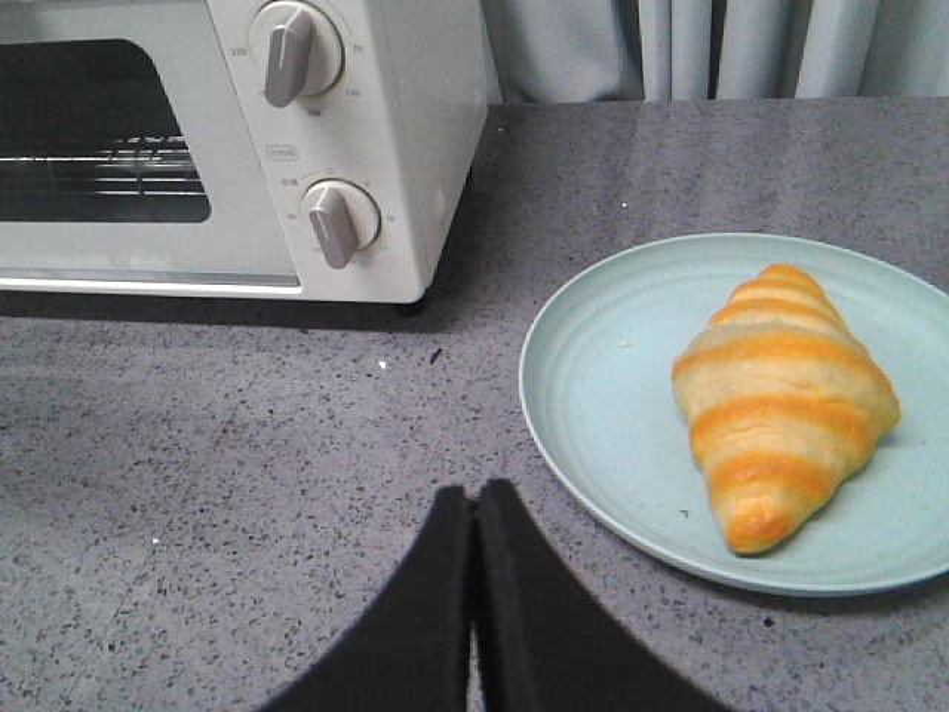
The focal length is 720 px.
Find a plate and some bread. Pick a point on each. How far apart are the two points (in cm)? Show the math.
Plate: at (604, 341), depth: about 35.8 cm
Bread: at (789, 404), depth: about 26.8 cm
Difference in the image plane: about 5.7 cm
Depth difference = 35.8 - 26.8 = 9.0 cm
Straight-line distance = sqrt(difference in the image plane^2 + depth difference^2) = sqrt(5.7^2 + 9.0^2) = 10.7 cm
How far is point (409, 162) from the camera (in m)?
0.322
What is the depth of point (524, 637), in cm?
7.2
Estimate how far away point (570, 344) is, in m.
0.352
